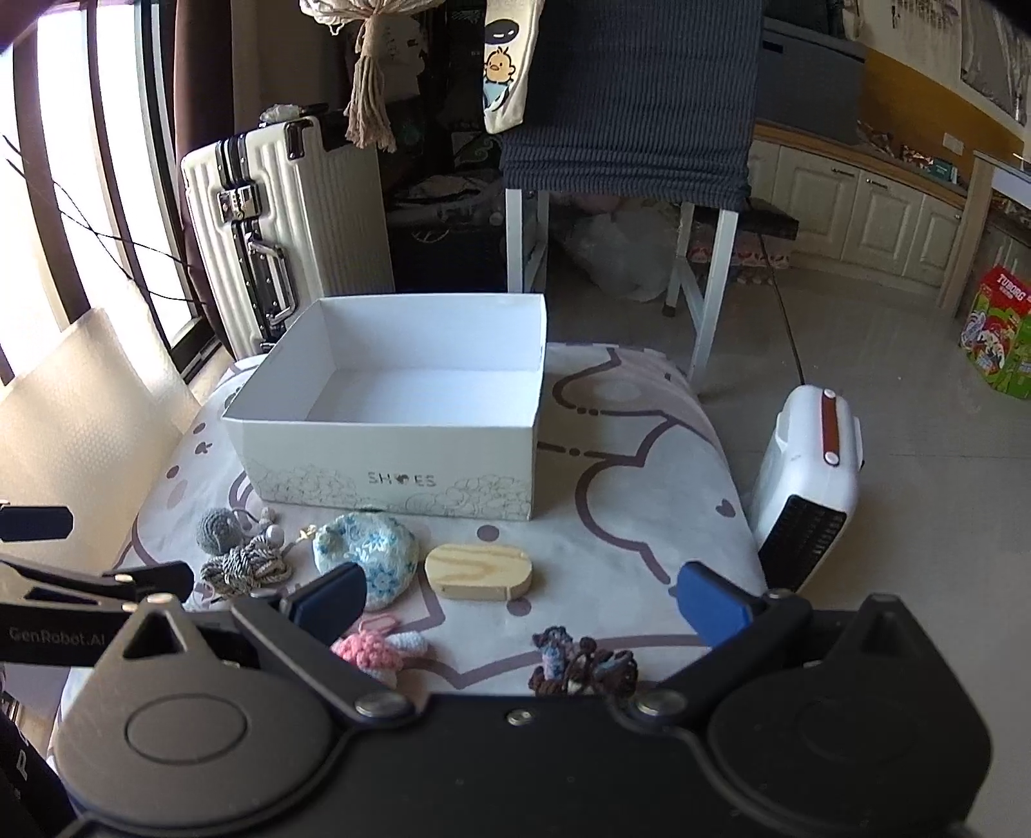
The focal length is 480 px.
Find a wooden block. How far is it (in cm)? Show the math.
Pixel: (479, 571)
Edge pixels: (425, 569), (532, 574)
Size in the image = √((532 - 425)² + (574 - 569)²) = 107 px
True size ≈ 9.2 cm
Distance from the camera = focal length · true size / size in the image = 480 · 9.2 / 107 = 41.3 cm
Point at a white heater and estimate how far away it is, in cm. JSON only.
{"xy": [809, 490], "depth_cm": 42.1}
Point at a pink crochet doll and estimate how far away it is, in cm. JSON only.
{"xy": [377, 648], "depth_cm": 31.6}
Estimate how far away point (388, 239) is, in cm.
94.2
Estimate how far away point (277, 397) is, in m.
0.504
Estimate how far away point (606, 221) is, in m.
1.122
